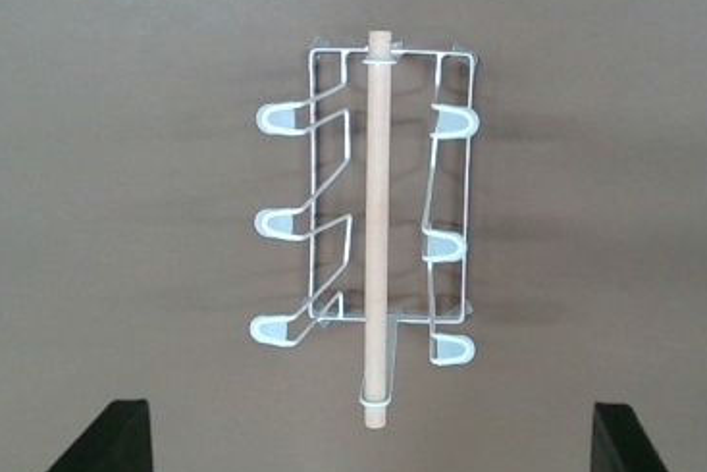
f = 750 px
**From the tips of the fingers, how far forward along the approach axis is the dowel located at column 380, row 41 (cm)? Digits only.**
28.2

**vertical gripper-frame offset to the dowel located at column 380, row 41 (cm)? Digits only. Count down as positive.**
-11.1

